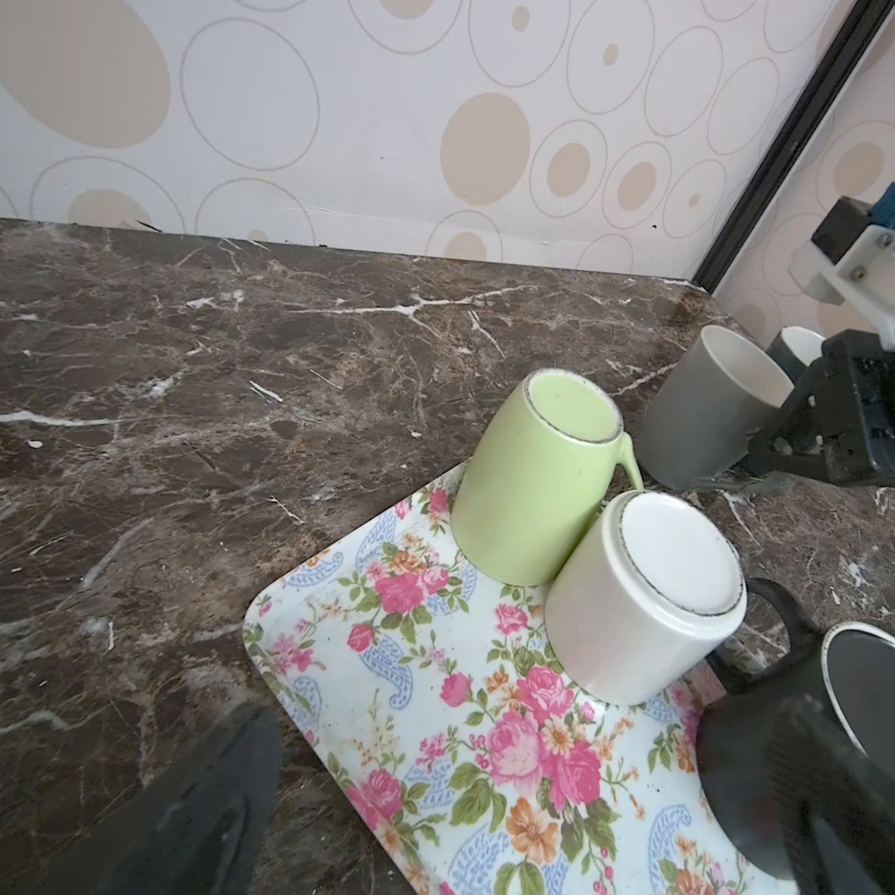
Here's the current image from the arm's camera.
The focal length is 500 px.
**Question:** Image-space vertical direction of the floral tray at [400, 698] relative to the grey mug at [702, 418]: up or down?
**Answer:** down

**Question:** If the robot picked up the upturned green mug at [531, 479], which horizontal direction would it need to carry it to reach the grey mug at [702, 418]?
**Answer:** right

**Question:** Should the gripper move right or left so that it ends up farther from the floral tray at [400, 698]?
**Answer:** right

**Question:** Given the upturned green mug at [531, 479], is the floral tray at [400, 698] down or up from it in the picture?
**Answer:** down

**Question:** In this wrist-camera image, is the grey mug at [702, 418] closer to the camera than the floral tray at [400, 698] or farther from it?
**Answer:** farther

